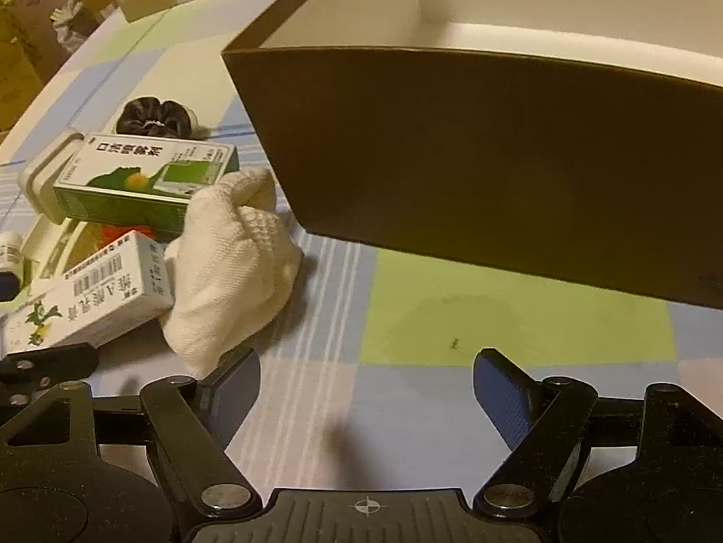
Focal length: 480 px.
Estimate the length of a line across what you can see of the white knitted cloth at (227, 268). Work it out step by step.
Actual size ~ 6.5 cm
Edges: (185, 218), (270, 320)
Size in pixels = sqrt((270 - 185)**2 + (320 - 218)**2) = 133 px
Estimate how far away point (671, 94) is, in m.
0.123
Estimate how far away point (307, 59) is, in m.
0.171
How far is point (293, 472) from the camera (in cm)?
19.0
